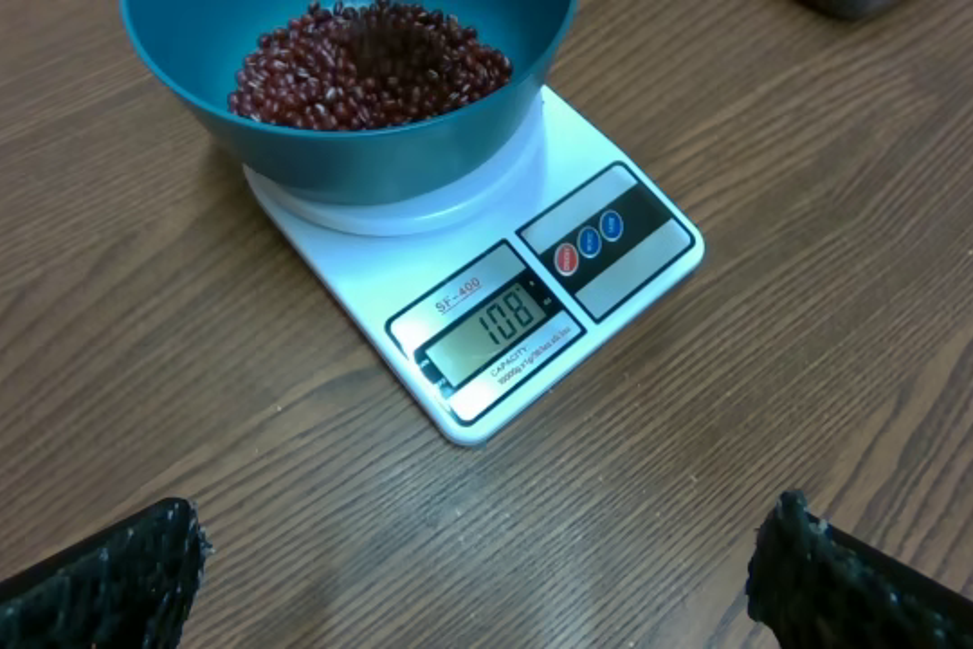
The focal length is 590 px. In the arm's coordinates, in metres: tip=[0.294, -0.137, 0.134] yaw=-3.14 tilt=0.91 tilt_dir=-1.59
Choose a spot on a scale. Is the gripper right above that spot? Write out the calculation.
Scale: at (489, 276)
Where the gripper would land: (476, 578)
Offset right in the picture: about 0.003 m
Offset up in the picture: about 0.119 m
Picture right, in the arm's axes = (cos(yaw), sin(yaw)) = (cos(-3.14), sin(-3.14)) = (-1.000, -0.002)
Picture up, in the arm's axes = (-sin(yaw), cos(yaw)) = (0.002, -1.000)
Move = offset right * picture right + offset up * picture up = 0.003 * (-1.000, -0.002) + 0.119 * (0.002, -1.000) = (-0.003, -0.119) m
New position = tip + move = (0.294, -0.137) + (-0.003, -0.119) = (0.291, -0.256) m
Length of the move = sqrt((-0.003)^2 + (-0.119)^2) = 0.119 m
Lined up (within 0.02 m)? 0.119 >= 0.02, so no
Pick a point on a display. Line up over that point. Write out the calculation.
Display: at (509, 314)
Where the gripper would land: (476, 578)
Offset right in the picture: about 0.012 m
Offset up in the picture: about 0.103 m
Picture right, in the arm's axes = (cos(yaw), sin(yaw)) = (cos(-3.14), sin(-3.14)) = (-1.000, -0.002)
Picture up, in the arm's axes = (-sin(yaw), cos(yaw)) = (0.002, -1.000)
Move = offset right * picture right + offset up * picture up = 0.012 * (-1.000, -0.002) + 0.103 * (0.002, -1.000) = (-0.012, -0.103) m
New position = tip + move = (0.294, -0.137) + (-0.012, -0.103) = (0.282, -0.240) m
Length of the move = sqrt((-0.012)^2 + (-0.103)^2) = 0.104 m
Lined up to begin with (within 0.02 m)? 0.104 >= 0.02, so no
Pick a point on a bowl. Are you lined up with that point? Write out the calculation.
Bowl: at (355, 168)
Where the gripper would land: (476, 578)
Offset right in the picture: about -0.044 m
Offset up in the picture: about 0.124 m
Picture right, in the arm's axes = (cos(yaw), sin(yaw)) = (cos(-3.14), sin(-3.14)) = (-1.000, -0.002)
Picture up, in the arm's axes = (-sin(yaw), cos(yaw)) = (0.002, -1.000)
Move = offset right * picture right + offset up * picture up = -0.044 * (-1.000, -0.002) + 0.124 * (0.002, -1.000) = (0.044, -0.124) m
New position = tip + move = (0.294, -0.137) + (0.044, -0.124) = (0.338, -0.261) m
Length of the move = sqrt(0.044^2 + (-0.124)^2) = 0.132 m
Lined up (within 0.02 m)? 0.132 >= 0.02, so no
